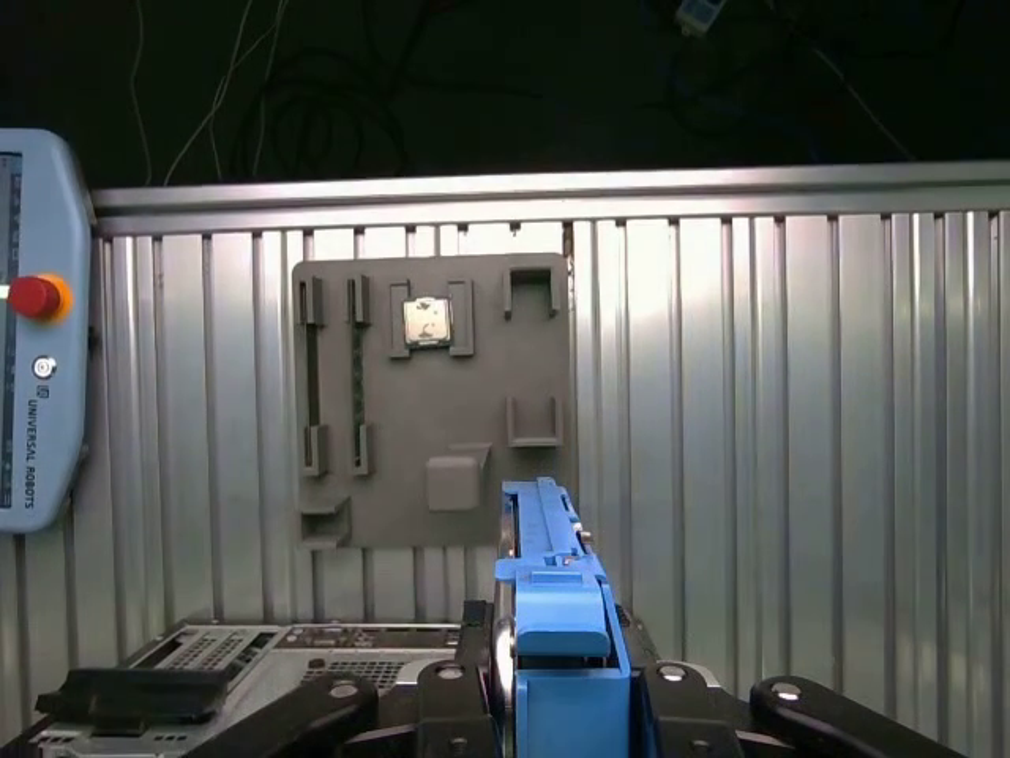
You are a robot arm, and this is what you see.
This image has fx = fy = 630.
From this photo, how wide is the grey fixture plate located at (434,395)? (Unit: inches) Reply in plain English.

The width of the grey fixture plate located at (434,395) is 7.9 inches.

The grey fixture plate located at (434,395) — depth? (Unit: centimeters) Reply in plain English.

The grey fixture plate located at (434,395) is at a depth of 46.7 centimeters.

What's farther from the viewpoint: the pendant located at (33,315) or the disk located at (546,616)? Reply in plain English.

Between the pendant located at (33,315) and the disk located at (546,616), the one lying at greater depth is the pendant.

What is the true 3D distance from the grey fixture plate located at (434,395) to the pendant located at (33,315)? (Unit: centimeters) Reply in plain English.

Straight-line distance, the grey fixture plate located at (434,395) to the pendant located at (33,315): 28.5 centimeters.

